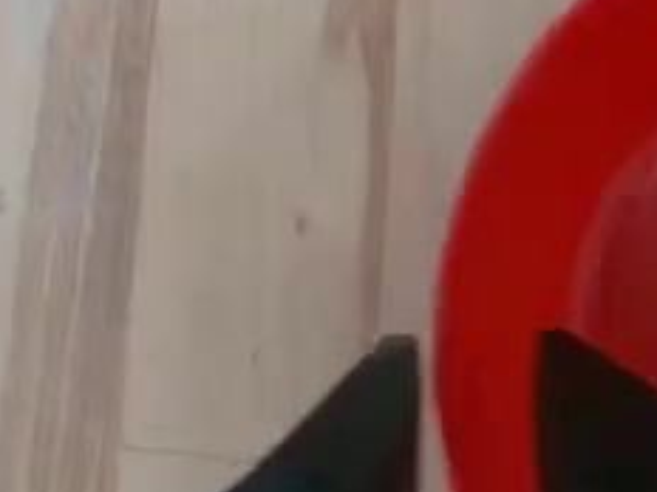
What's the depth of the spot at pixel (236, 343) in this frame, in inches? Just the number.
6.4
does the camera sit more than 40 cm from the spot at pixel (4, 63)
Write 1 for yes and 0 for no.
0
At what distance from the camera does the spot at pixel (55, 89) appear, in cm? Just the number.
17.9
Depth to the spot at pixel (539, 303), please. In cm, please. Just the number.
12.3
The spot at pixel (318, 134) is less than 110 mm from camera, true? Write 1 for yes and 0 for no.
0
